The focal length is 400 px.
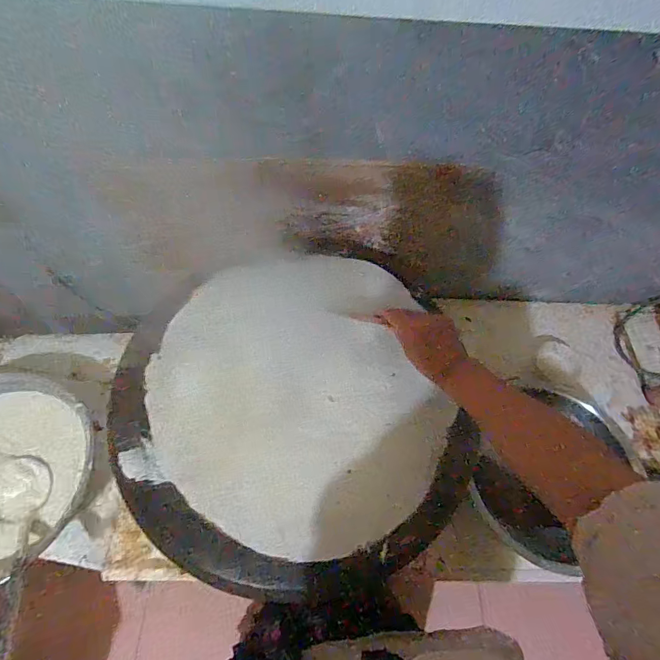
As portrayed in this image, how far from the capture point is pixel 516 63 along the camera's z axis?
55.8 centimetres

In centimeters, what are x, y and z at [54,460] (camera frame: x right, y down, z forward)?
(-48.4, 23.0, 70.1)

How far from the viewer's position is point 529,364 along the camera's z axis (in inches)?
35.01

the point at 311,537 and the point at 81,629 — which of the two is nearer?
the point at 311,537

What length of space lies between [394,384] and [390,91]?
1.482 ft

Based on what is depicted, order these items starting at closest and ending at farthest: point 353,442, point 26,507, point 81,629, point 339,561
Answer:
point 339,561
point 353,442
point 26,507
point 81,629

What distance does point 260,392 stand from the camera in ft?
1.909

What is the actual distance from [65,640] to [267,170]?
3.907 feet

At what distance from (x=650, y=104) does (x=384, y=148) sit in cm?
38.5

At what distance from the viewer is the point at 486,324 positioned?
90.3cm

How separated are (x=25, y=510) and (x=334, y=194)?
0.757 m

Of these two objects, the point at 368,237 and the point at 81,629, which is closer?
the point at 368,237

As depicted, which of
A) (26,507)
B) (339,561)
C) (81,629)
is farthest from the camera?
(81,629)

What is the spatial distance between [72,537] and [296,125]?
0.790 meters

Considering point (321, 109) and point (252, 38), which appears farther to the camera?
point (321, 109)

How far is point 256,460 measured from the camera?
21.03 inches

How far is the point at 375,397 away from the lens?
57.7 cm

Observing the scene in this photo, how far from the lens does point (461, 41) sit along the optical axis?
0.561 metres

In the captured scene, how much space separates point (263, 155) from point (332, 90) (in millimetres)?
150

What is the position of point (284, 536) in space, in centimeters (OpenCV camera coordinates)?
(-5.6, 25.4, 49.1)

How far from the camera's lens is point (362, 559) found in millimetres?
486

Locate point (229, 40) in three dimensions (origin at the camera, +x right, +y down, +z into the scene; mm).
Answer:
(-143, -414, 569)

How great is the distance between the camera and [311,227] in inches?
29.65
